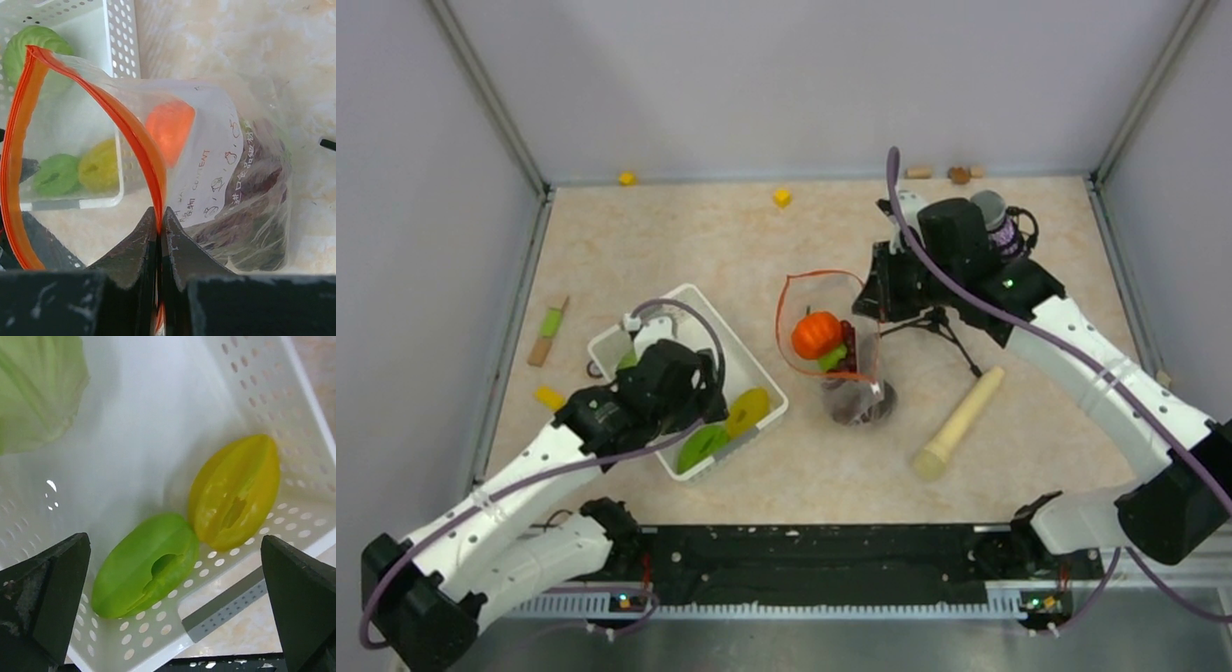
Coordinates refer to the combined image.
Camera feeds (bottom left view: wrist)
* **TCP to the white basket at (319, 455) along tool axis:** 2.9 in
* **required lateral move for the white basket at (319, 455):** right
